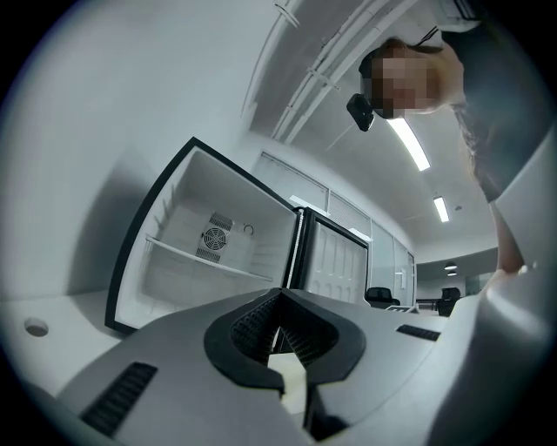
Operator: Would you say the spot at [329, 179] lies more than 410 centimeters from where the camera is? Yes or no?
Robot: No
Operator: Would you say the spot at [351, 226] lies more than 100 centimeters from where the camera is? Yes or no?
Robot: Yes
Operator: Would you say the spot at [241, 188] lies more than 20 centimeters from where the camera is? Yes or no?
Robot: Yes
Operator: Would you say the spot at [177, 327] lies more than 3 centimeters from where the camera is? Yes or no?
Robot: Yes
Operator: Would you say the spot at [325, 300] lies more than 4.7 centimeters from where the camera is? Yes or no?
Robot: Yes
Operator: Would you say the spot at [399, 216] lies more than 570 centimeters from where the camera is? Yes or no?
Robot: No
